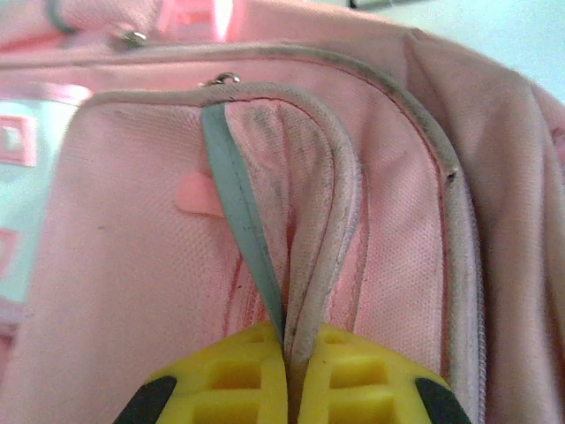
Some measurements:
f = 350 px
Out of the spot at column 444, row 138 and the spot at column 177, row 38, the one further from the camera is the spot at column 177, row 38.
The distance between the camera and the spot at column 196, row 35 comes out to 17.4 centimeters.
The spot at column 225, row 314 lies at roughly 10.2 centimeters from the camera.
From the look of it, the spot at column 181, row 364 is 6.8 centimeters from the camera.
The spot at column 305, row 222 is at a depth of 8.7 centimeters.
